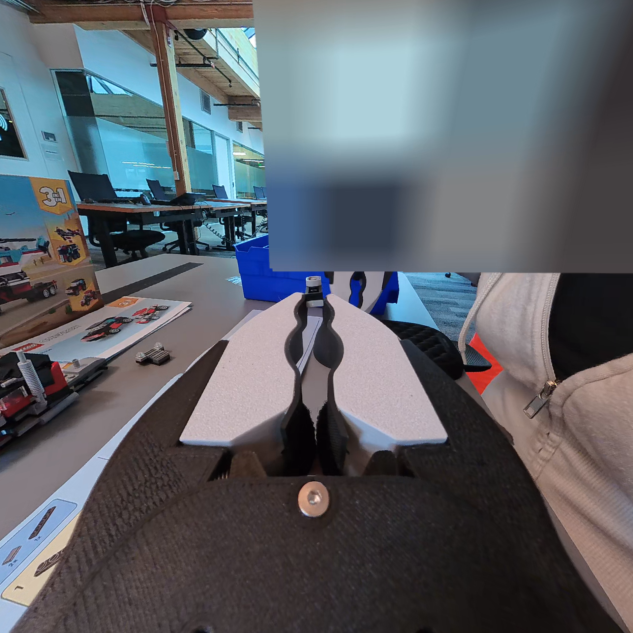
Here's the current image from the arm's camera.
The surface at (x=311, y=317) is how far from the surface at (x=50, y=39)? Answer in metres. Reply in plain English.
The distance separating the surface at (x=50, y=39) and the surface at (x=311, y=317) is roughly 6.245 metres.
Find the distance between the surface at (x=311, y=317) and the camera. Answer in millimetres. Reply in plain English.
From where the picture was taken, the surface at (x=311, y=317) is about 446 millimetres away.
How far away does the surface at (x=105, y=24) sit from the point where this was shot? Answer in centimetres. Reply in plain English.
The range from the camera to the surface at (x=105, y=24) is 354.1 centimetres.
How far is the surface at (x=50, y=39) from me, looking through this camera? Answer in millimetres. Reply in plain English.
Measured from the camera, the surface at (x=50, y=39) is 3693 millimetres away.
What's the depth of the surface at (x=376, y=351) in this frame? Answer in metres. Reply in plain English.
From the lens, the surface at (x=376, y=351) is about 0.089 metres away.
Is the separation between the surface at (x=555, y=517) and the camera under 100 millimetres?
No.
